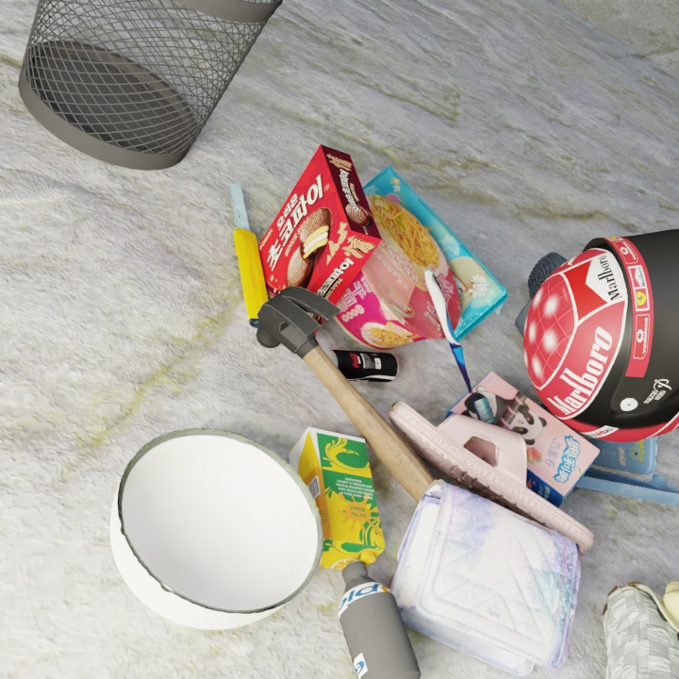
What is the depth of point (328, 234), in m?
0.876
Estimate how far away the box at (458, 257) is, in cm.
111.4
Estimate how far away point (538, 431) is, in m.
0.924
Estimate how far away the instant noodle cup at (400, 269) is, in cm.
96.1
